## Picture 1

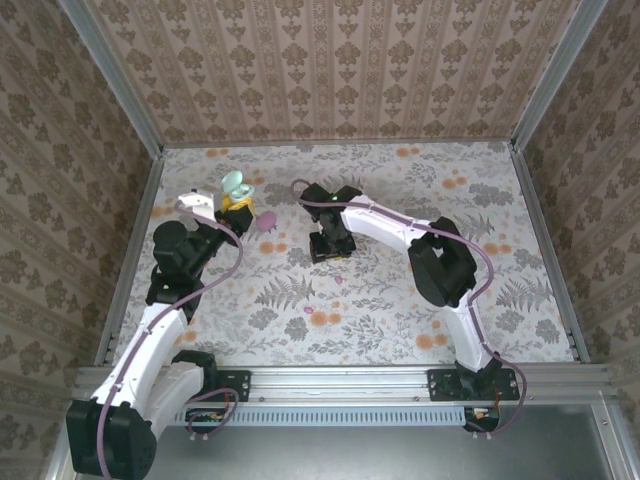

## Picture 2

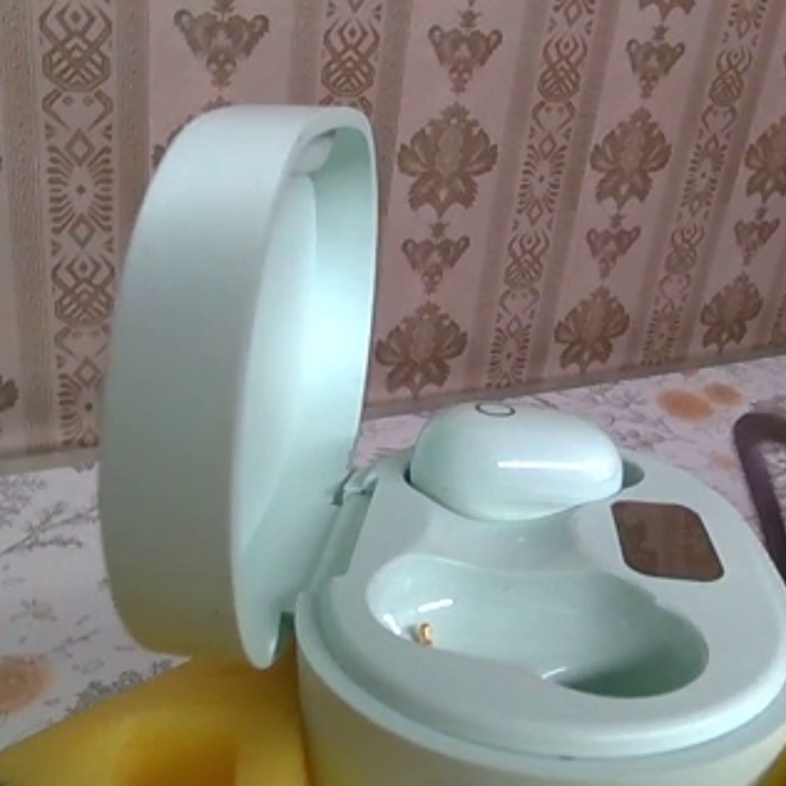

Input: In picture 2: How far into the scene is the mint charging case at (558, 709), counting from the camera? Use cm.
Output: ~5.9 cm
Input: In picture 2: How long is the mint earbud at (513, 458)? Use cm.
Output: ~2.0 cm
